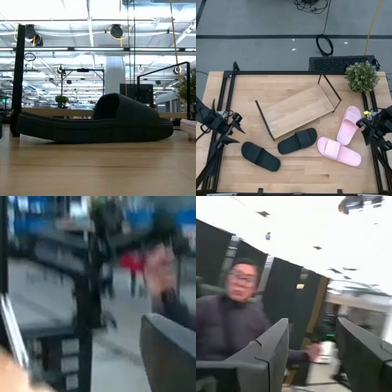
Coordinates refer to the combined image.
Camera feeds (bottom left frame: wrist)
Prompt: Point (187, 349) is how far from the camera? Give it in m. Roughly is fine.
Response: 0.09

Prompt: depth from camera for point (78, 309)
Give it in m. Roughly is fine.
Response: 0.97

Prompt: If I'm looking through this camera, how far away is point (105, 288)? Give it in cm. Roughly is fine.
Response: 98

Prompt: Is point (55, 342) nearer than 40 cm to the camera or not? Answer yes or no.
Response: no

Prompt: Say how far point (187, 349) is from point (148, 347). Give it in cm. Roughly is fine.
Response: 2

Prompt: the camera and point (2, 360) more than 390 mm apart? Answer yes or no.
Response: yes

